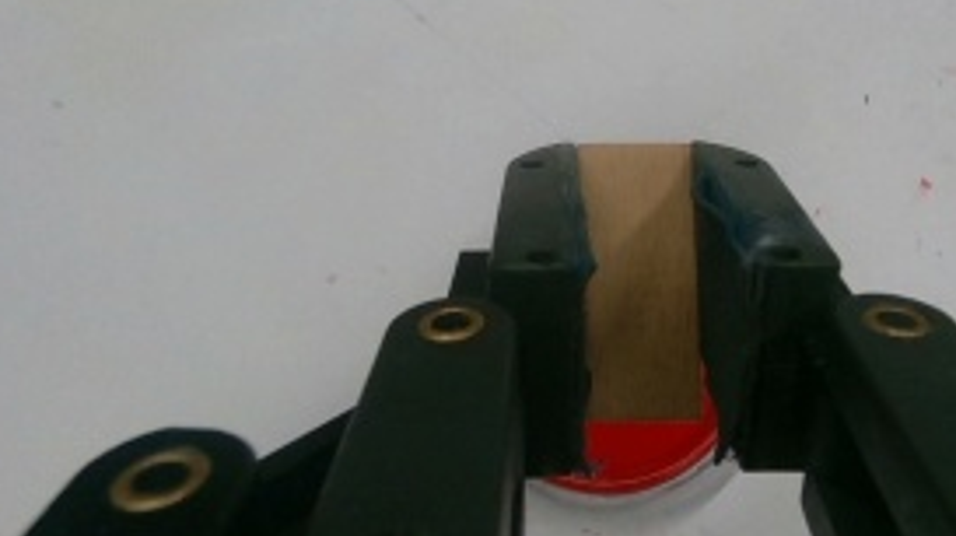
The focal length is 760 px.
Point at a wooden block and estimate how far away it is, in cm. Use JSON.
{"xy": [635, 176], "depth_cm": 10.6}
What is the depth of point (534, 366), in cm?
8.4
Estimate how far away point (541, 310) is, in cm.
8.3
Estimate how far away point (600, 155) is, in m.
0.11
